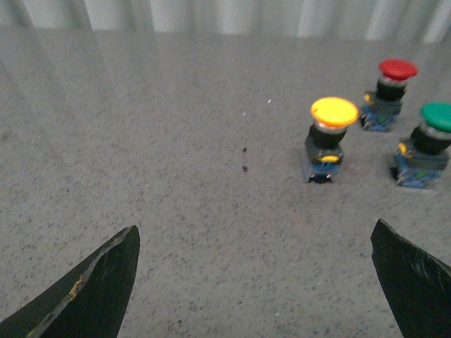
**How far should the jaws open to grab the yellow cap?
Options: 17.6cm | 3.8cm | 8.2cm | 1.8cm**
3.8cm

